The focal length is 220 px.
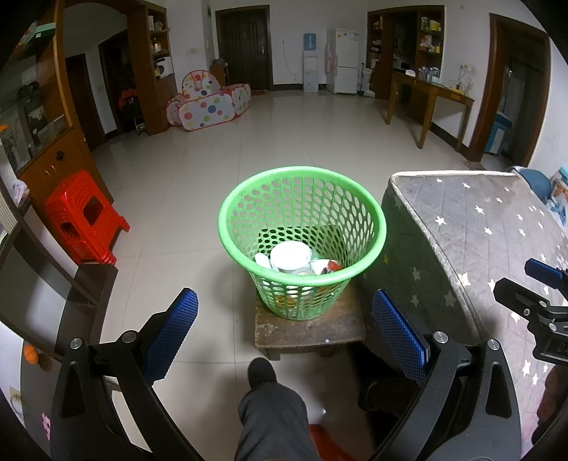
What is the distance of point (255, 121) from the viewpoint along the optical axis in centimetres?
248.8

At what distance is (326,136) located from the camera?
2.113 metres

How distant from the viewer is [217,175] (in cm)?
159.3

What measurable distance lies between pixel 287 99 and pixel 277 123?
1329 millimetres

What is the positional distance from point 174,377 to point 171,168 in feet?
5.553

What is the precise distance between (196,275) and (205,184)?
79.6 centimetres

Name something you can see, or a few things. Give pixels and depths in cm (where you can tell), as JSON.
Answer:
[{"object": "white fridge", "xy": [343, 60], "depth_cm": 324.1}, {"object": "wooden side table", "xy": [430, 103], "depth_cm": 162.1}, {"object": "polka-dot play tent", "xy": [209, 103], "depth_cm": 227.8}, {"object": "green perforated basket", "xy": [302, 241]}]

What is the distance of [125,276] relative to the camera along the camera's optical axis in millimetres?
937

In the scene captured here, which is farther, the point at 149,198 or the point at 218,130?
the point at 218,130

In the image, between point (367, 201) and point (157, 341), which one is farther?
point (367, 201)

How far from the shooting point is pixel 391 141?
6.919 ft

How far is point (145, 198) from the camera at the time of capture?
1.423 metres

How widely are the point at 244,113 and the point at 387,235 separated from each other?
10.020 ft

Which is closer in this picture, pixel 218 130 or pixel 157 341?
pixel 157 341

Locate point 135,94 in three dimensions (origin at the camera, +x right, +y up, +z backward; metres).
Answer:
(-2.186, 1.945, -2.145)

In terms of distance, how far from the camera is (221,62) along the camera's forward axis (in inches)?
116.68

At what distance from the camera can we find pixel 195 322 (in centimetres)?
79.3

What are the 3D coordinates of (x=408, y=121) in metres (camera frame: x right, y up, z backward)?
(1.905, 1.683, -2.728)
